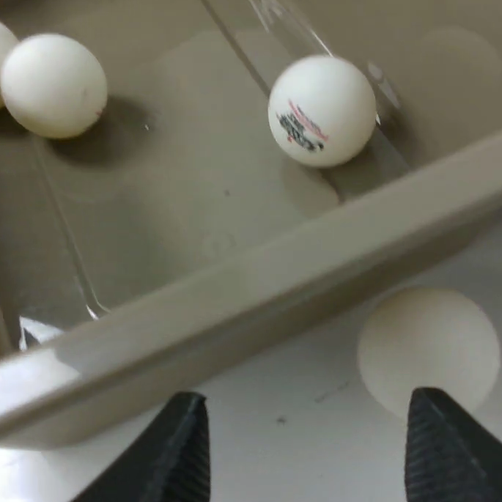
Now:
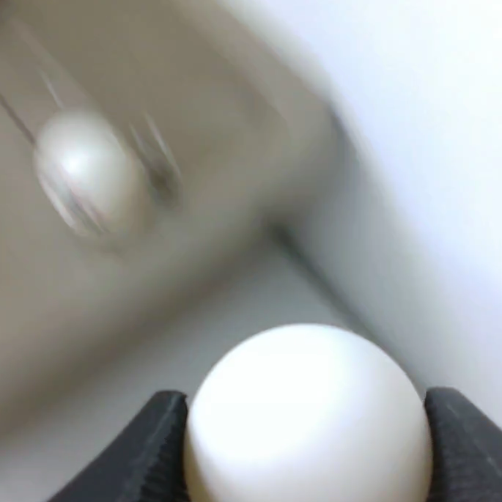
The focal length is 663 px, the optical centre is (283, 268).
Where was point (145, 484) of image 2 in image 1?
on the gripper
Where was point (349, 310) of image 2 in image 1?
out of view
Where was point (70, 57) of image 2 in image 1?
out of view
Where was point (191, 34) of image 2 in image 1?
out of view
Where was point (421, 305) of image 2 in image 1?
out of view
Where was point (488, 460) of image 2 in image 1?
on the gripper
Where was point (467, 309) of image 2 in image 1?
out of view
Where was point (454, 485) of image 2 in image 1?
on the gripper
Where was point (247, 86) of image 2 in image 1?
out of view
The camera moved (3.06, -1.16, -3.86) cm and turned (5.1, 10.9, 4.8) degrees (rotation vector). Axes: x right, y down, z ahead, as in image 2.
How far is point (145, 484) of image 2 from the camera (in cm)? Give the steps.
In image 1: it moves with the camera, so can't triangulate
Depth by eye ≈ 8.7 cm
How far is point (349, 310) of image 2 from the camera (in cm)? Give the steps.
In image 1: out of view, so can't triangulate
Depth by eye ≈ 28.7 cm
